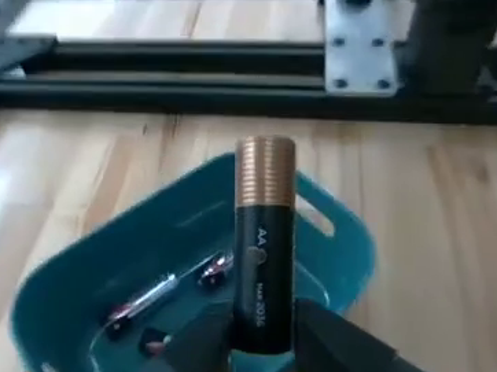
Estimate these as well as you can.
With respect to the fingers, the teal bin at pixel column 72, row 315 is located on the left.
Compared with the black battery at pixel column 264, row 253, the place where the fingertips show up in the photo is lower.
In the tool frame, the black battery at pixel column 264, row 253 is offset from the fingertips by 1 mm left, 18 mm up and 1 mm back.
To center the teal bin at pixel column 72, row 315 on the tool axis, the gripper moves 89 mm left and 57 mm down.
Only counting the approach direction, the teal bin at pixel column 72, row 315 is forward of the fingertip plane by 104 mm.
